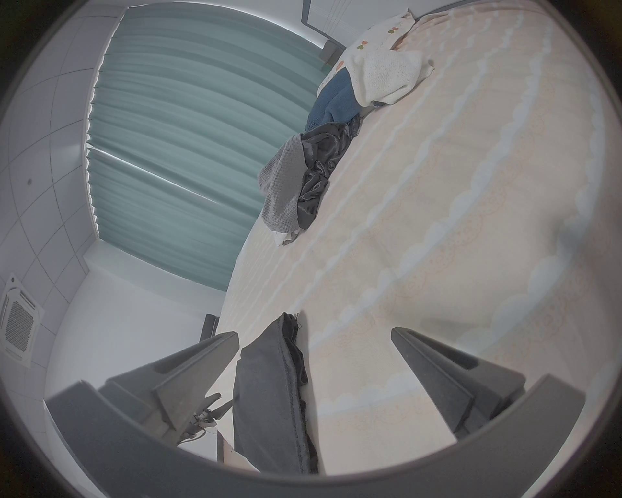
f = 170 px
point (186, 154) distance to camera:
4.0 feet.
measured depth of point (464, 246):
0.3 feet.
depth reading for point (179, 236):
6.0 feet.
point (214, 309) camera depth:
7.9 feet.
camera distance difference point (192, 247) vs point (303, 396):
6.0 feet.
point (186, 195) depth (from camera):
4.9 feet.
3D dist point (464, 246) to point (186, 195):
6.9 feet.
